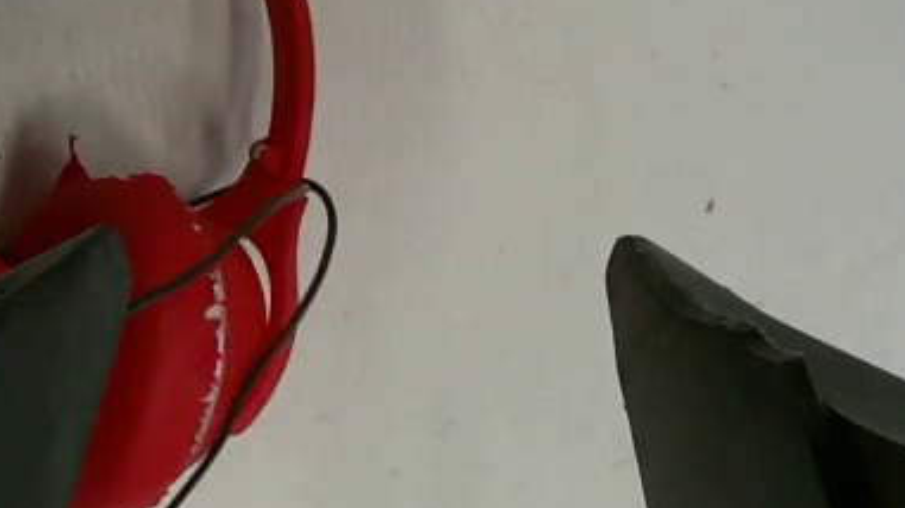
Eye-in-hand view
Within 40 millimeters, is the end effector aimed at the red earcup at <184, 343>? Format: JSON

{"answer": false}

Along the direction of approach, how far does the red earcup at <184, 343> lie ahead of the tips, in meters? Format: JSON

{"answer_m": 0.024}

